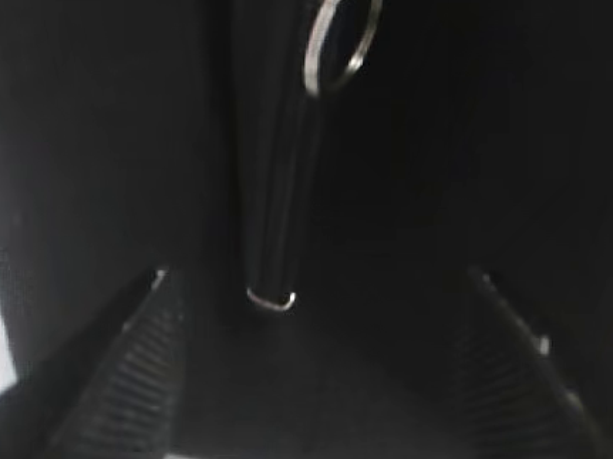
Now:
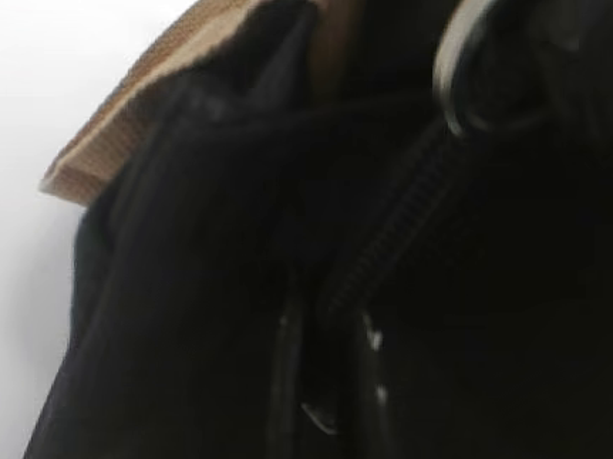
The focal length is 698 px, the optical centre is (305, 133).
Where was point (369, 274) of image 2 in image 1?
moved
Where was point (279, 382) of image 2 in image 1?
on the gripper
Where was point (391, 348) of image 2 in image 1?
on the gripper
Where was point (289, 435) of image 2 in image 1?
on the gripper
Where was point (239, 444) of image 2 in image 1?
on the gripper
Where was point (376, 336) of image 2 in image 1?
on the gripper
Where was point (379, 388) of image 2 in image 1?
on the gripper
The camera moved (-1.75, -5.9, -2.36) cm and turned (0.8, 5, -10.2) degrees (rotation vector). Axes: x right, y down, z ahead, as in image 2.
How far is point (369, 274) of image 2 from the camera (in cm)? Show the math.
In image 1: it moved, so can't triangulate
Depth ≈ 9.8 cm
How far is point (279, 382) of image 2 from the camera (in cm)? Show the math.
In image 1: it moves with the camera, so can't triangulate
Depth ≈ 8.2 cm
